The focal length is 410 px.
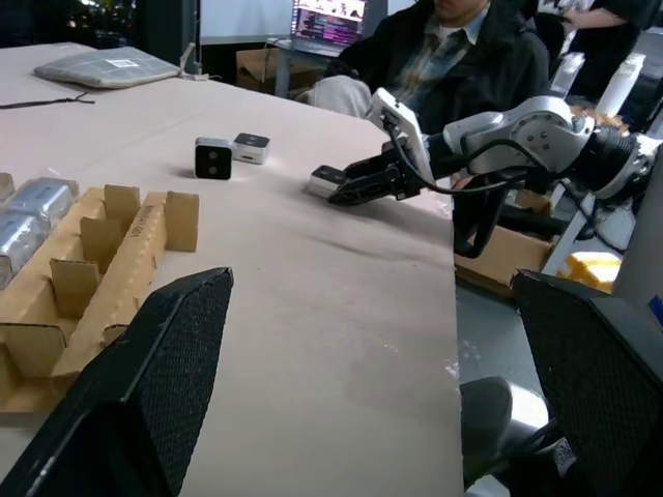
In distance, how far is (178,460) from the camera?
7.0 centimetres

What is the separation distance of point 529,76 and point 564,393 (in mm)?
1096

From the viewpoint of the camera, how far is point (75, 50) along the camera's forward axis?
0.759m

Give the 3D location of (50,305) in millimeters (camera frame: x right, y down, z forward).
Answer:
(-160, 31, 230)

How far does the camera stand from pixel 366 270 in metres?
0.362

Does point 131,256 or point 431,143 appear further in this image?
point 431,143

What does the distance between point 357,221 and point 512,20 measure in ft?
2.917

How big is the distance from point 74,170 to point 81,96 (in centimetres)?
25.1

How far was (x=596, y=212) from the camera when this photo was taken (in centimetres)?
41.9

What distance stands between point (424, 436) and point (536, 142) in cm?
29.4

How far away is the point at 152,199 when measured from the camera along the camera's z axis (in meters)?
0.316

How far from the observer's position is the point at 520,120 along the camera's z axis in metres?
0.382

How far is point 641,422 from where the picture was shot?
62 mm

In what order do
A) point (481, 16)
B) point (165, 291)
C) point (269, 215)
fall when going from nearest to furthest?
1. point (165, 291)
2. point (269, 215)
3. point (481, 16)

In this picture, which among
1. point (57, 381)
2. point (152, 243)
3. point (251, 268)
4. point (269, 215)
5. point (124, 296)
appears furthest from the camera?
point (269, 215)

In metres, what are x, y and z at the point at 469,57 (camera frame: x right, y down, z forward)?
(0.345, -0.485, 1.015)

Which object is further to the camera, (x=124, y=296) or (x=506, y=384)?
(x=506, y=384)

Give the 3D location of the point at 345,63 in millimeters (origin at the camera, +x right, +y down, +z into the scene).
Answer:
(41, -563, 1223)

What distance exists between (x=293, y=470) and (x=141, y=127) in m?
0.483

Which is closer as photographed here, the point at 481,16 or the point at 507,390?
the point at 507,390

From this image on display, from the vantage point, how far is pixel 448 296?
0.354 metres

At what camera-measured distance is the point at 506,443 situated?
377mm

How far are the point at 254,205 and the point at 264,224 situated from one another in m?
0.035
